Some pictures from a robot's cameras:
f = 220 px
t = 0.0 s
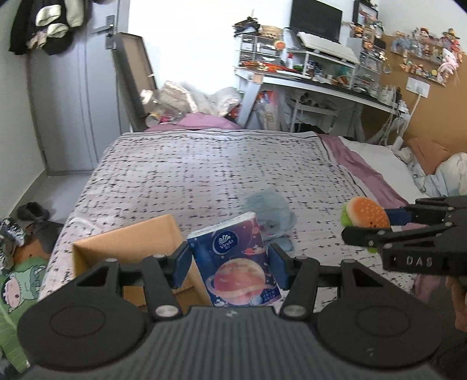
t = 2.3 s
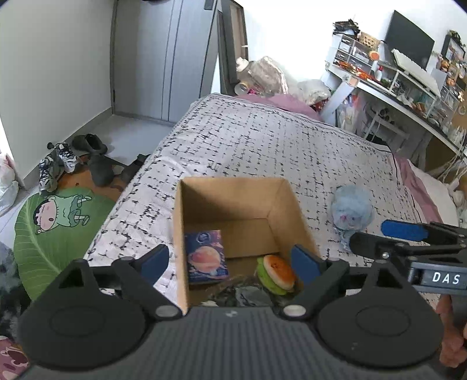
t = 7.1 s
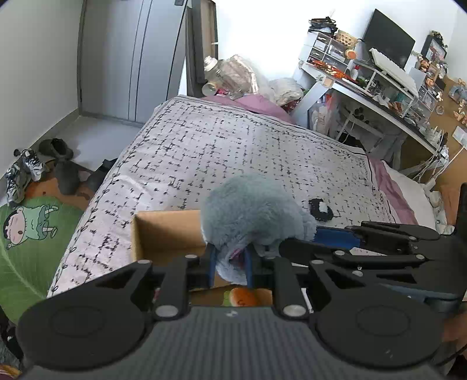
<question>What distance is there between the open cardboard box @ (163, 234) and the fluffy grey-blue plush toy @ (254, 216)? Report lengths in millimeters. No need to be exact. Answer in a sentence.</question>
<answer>Taking depth into account, the open cardboard box @ (163, 234) and the fluffy grey-blue plush toy @ (254, 216) are 174 mm apart.</answer>
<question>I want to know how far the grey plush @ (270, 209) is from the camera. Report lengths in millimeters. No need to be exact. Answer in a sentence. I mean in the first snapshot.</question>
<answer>The grey plush @ (270, 209) sits 358 mm from the camera.</answer>
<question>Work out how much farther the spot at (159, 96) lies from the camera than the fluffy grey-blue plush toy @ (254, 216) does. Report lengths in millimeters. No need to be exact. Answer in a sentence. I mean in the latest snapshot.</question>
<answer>The depth of the spot at (159, 96) minus the depth of the fluffy grey-blue plush toy @ (254, 216) comes out to 1078 mm.</answer>
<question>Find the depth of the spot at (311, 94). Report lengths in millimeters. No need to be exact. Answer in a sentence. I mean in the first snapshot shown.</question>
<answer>The spot at (311, 94) has a depth from the camera of 1135 mm.</answer>
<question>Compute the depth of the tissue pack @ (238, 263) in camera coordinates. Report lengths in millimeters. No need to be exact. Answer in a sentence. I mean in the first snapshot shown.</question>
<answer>Measured from the camera, the tissue pack @ (238, 263) is 141 mm away.</answer>
